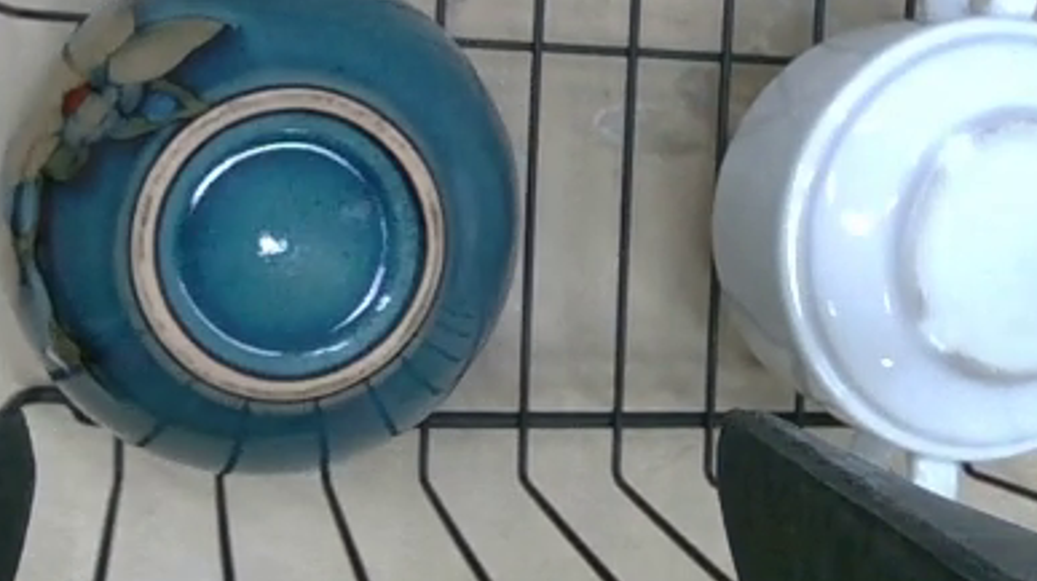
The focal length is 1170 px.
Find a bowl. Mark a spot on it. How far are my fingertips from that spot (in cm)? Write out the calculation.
Where the fingertips would meet: at (372, 430), depth ≈ 14.6 cm
Bowl: at (263, 183), depth ≈ 22.1 cm
Ahead = object depth - fingertip depth = 22.1 - 14.6 = 7.5 cm
Right of the fingertips ≈ -2.2 cm
Down from the fingertips ≈ -2.8 cm
Total distance = √(ahead² + right² + down²) = √(7.5² + (-2.2)² + (-2.8)²) = 8.3 cm
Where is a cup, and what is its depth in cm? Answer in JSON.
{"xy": [949, 188], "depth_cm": 26.5}
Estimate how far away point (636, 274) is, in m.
0.327
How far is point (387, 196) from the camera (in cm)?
22.6
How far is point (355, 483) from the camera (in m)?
0.323
